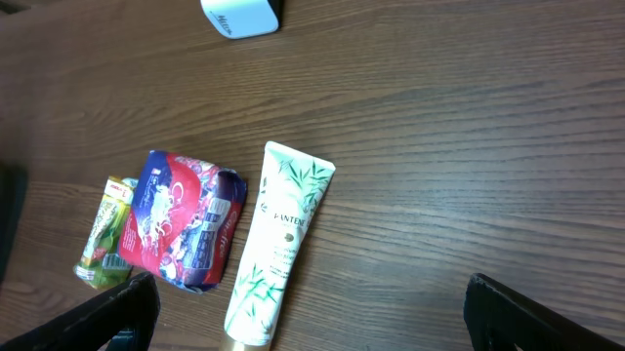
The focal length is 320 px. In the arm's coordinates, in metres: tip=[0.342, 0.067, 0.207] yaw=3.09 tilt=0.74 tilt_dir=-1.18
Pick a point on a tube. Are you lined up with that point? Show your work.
Tube: pixel (296, 175)
Going straight down, the gripper lands at: (394, 261)
Gap right in the image: about -0.084 m
Gap up in the image: about 0.080 m
Image right, in the arm's axes = (cos(yaw), sin(yaw)) = (cos(3.09), sin(3.09)) = (-0.999, 0.052)
Image up, in the arm's axes = (-sin(yaw), cos(yaw)) = (-0.052, -0.999)
Move = gap right * image right + gap up * image up = -0.084 * (-0.999, 0.052) + 0.080 * (-0.052, -0.999) = (0.080, -0.084) m
Goal = tip + move = (0.342, 0.067) + (0.080, -0.084) = (0.422, -0.017) m
Length of the move = sqrt(0.080^2 + (-0.084)^2) = 0.116 m
Lined up (within 0.02 m)? 0.116 >= 0.02, so no
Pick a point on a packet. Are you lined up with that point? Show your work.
Packet: pixel (189, 191)
Going straight down, the gripper lands at: (394, 261)
Gap right in the image: about -0.191 m
Gap up in the image: about 0.065 m
Image right, in the arm's axes = (cos(yaw), sin(yaw)) = (cos(3.09), sin(3.09)) = (-0.999, 0.052)
Image up, in the arm's axes = (-sin(yaw), cos(yaw)) = (-0.052, -0.999)
Move = gap right * image right + gap up * image up = -0.191 * (-0.999, 0.052) + 0.065 * (-0.052, -0.999) = (0.187, -0.075) m
Goal = tip + move = (0.342, 0.067) + (0.187, -0.075) = (0.529, -0.008) m
Length of the move = sqrt(0.187^2 + (-0.075)^2) = 0.201 m
Lined up (within 0.02 m)? 0.201 >= 0.02, so no
